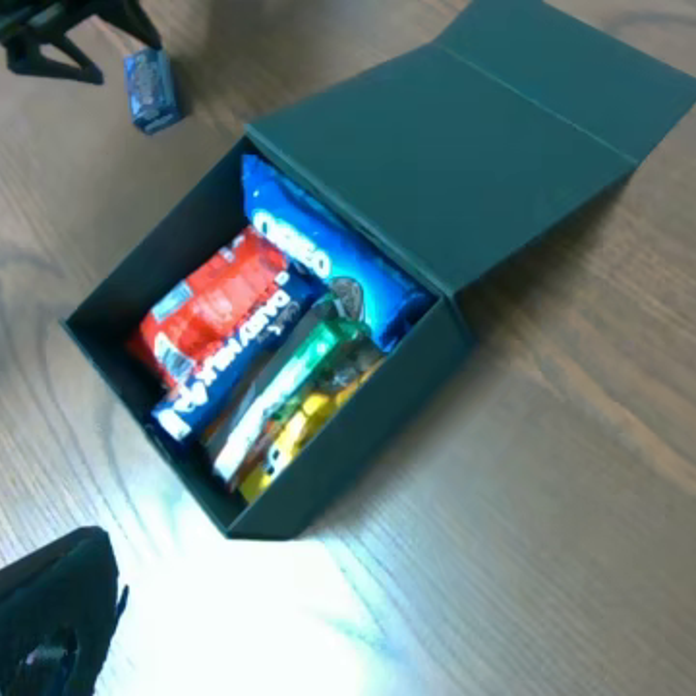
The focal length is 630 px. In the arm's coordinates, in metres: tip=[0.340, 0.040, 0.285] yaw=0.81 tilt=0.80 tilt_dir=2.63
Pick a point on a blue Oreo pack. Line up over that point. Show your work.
Blue Oreo pack: at (385, 300)
Where the gripper would land: (541, 568)
Offset right in the image: about -0.072 m
Offset up in the image: about 0.144 m
Image right, in the arm's axes = (cos(yaw), sin(yaw)) = (cos(0.81), sin(0.81)) = (0.689, 0.724)
Image up, in the arm's axes = (-sin(yaw), cos(yaw)) = (-0.724, 0.689)
Move = offset right * image right + offset up * image up = -0.072 * (0.689, 0.724) + 0.144 * (-0.724, 0.689) = (-0.154, 0.047) m
New position = tip + move = (0.340, 0.040) + (-0.154, 0.047) = (0.186, 0.087) m
Distance to move = sqrt((-0.154)^2 + 0.047^2) = 0.161 m
Already lined up (within 0.02 m)? 0.161 >= 0.02, so no
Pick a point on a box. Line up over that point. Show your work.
Box: at (453, 147)
Where the gripper would land: (541, 568)
Offset right in the image: about -0.038 m
Offset up in the image: about 0.266 m
Image right, in the arm's axes = (cos(yaw), sin(yaw)) = (cos(0.81), sin(0.81)) = (0.689, 0.724)
Image up, in the arm's axes = (-sin(yaw), cos(yaw)) = (-0.724, 0.689)
Move = offset right * image right + offset up * image up = -0.038 * (0.689, 0.724) + 0.266 * (-0.724, 0.689) = (-0.219, 0.156) m
New position = tip + move = (0.340, 0.040) + (-0.219, 0.156) = (0.121, 0.196) m
Distance to move = sqrt((-0.219)^2 + 0.156^2) = 0.269 m
Already lined up (within 0.02 m)? 0.269 >= 0.02, so no
